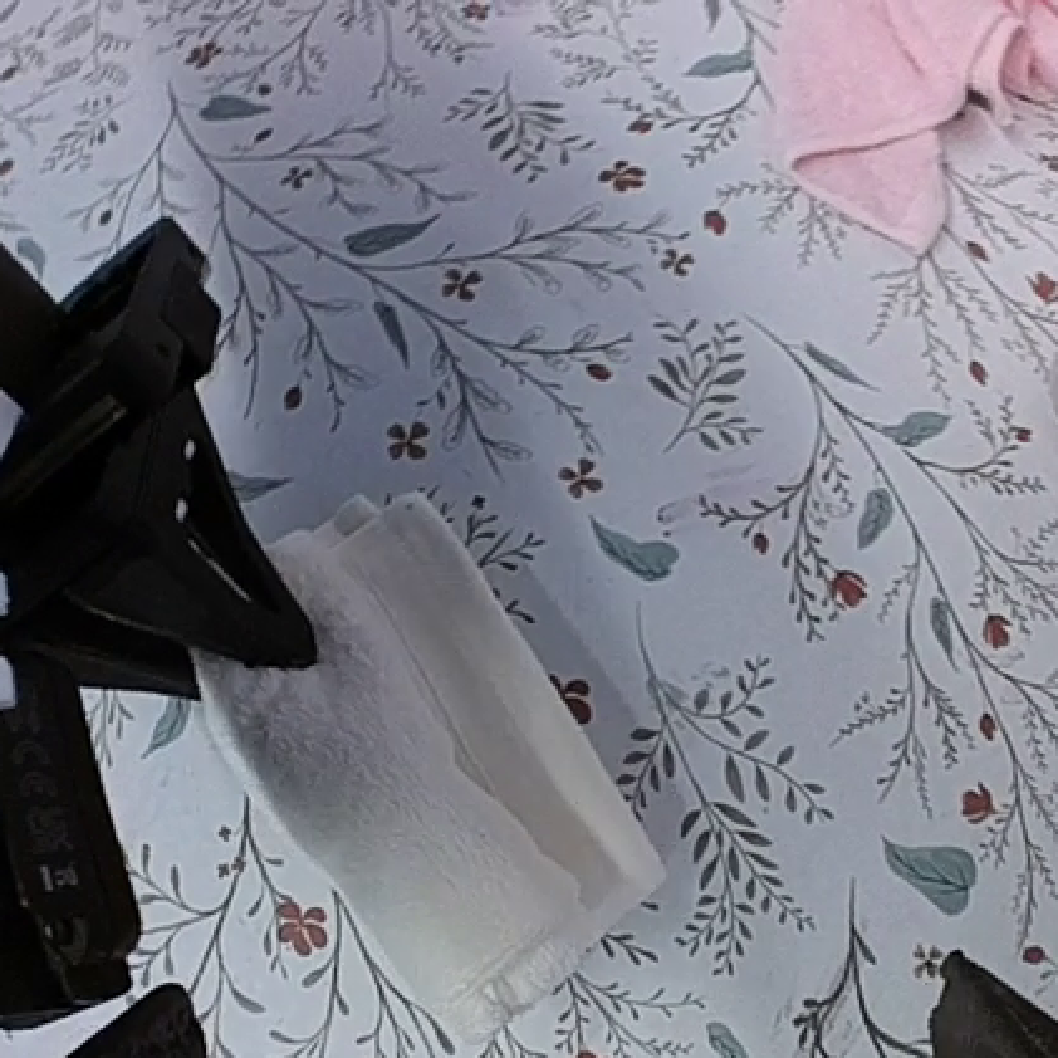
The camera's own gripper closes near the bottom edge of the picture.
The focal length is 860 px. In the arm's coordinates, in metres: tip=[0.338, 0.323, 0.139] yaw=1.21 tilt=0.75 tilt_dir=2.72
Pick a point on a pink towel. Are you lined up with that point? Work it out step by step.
Pink towel: at (875, 74)
Spot straight below the gripper: (549, 960)
Offset right in the picture: about 0.146 m
Offset up in the picture: about 0.324 m
Picture right, in the arm's axes = (cos(yaw), sin(yaw)) = (cos(1.21), sin(1.21)) = (0.353, 0.936)
Picture up, in the arm's axes = (-sin(yaw), cos(yaw)) = (-0.936, 0.353)
Move = offset right * picture right + offset up * picture up = 0.146 * (0.353, 0.936) + 0.324 * (-0.936, 0.353) = (-0.252, 0.251) m
Target = tip + move = (0.338, 0.323) + (-0.252, 0.251) = (0.086, 0.574) m
Distance to move = sqrt((-0.252)^2 + 0.251^2) = 0.356 m
Lined up (within 0.02 m)? 0.356 >= 0.02, so no
